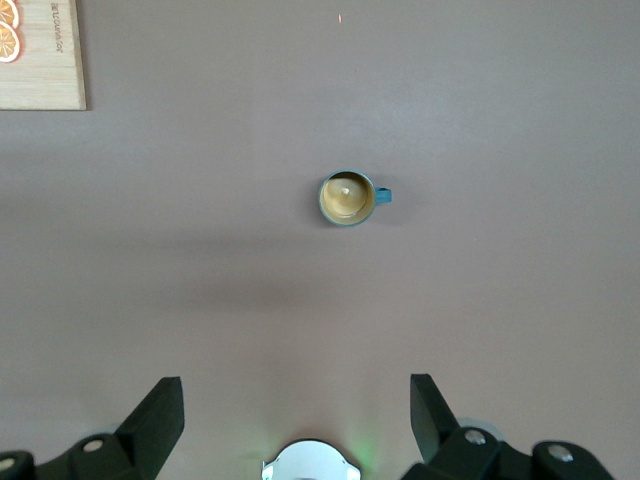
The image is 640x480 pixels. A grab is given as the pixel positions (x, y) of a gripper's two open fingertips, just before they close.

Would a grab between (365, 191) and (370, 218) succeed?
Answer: No

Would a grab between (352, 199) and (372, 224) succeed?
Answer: Yes

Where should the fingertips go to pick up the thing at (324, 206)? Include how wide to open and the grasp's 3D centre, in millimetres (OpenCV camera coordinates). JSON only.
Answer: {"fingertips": [[314, 205], [338, 200]], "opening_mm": 40, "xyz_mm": [7, -63, 633]}

